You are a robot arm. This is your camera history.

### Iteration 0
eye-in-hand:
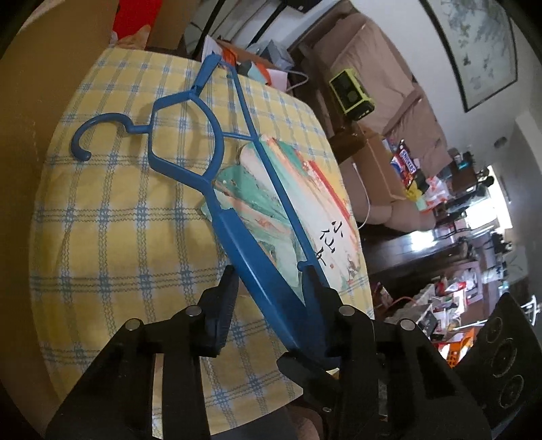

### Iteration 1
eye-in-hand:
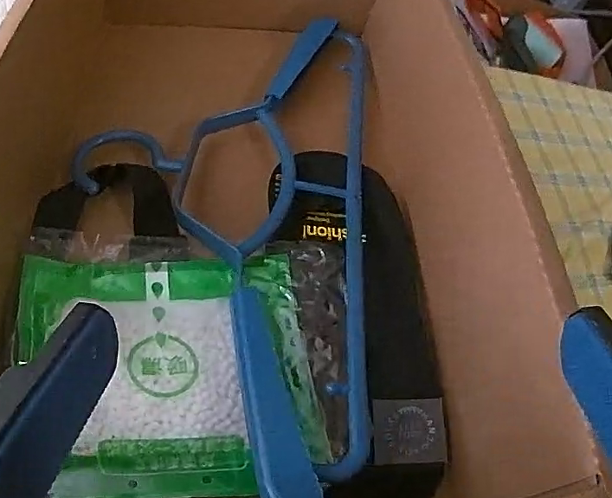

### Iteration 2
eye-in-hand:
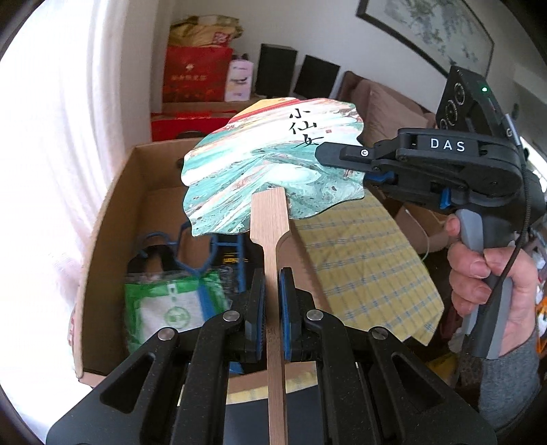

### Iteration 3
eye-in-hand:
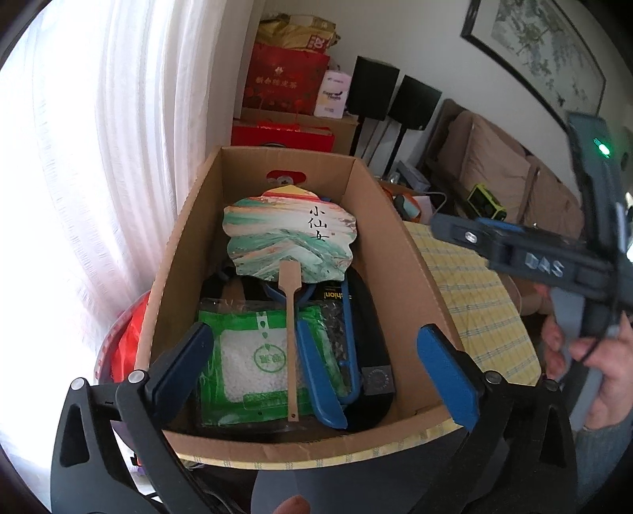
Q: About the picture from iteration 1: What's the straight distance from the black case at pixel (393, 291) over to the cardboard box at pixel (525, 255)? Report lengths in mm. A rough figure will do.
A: 99 mm.
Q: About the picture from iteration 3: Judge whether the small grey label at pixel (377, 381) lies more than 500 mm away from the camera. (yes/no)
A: No.
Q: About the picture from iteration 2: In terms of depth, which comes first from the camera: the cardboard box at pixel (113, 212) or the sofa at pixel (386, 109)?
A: The cardboard box.
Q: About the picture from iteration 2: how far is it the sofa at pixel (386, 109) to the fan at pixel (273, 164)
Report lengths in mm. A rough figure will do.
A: 1083 mm.
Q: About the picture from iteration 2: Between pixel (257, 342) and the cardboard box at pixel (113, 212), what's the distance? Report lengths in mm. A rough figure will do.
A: 267 mm.
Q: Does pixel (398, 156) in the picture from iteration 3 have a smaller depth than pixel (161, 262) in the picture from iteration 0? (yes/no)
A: No.
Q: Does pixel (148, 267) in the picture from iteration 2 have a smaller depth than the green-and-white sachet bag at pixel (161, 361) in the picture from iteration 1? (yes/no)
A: No.
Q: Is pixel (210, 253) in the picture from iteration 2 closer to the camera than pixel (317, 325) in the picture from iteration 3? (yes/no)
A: No.
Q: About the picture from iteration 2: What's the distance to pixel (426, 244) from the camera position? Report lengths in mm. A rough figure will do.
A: 777 mm.
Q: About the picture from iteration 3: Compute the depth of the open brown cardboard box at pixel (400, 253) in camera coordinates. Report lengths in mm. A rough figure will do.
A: 258 mm.
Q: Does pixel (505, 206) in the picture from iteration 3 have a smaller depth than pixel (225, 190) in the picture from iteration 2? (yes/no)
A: No.
